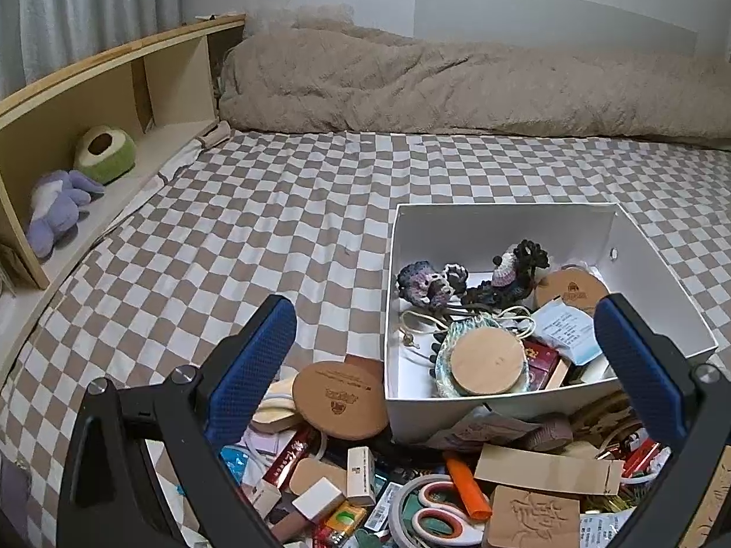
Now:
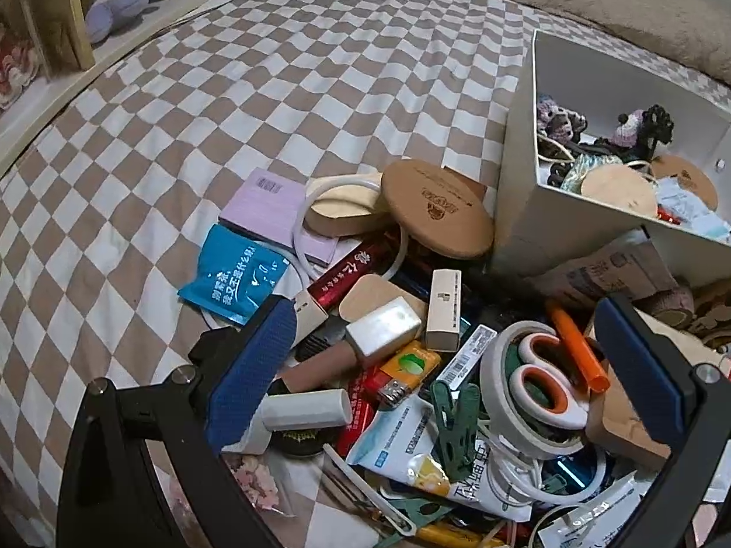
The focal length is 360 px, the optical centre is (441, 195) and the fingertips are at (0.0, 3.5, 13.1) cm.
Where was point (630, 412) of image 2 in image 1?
[517, 527]
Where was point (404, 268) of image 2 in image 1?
[329, 448]
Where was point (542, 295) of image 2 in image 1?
[438, 449]
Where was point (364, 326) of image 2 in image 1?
[306, 499]
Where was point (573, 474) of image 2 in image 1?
out of view
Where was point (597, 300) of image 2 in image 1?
[482, 447]
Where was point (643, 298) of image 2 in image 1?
[517, 438]
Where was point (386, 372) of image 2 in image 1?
[329, 525]
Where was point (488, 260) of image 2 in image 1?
[389, 432]
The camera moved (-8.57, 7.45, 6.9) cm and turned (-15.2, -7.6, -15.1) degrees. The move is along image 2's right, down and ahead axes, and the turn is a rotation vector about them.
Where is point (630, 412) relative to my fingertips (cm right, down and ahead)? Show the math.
In image 1: (517, 527)
Lens distortion: too large to triangulate
Estimated depth ≈ 15.7 cm
Right of the camera ≈ 10.8 cm
Down from the camera ≈ 12.5 cm
Offset = (right, down, depth) − fingertips = (10.8, 12.5, 15.7) − (0.0, 3.5, 13.1) = (10.8, 9.0, 2.6) cm
Between the fingers? no
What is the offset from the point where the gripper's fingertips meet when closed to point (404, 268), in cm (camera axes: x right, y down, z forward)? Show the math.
In image 1: (329, 448)
Lens distortion: too large to triangulate
Estimated depth ≈ 25.4 cm
Right of the camera ≈ -2.7 cm
Down from the camera ≈ 5.3 cm
Offset = (right, down, depth) − fingertips = (-2.7, 5.3, 25.4) − (0.0, 3.5, 13.1) = (-2.7, 1.8, 12.3) cm
Between the fingers? no
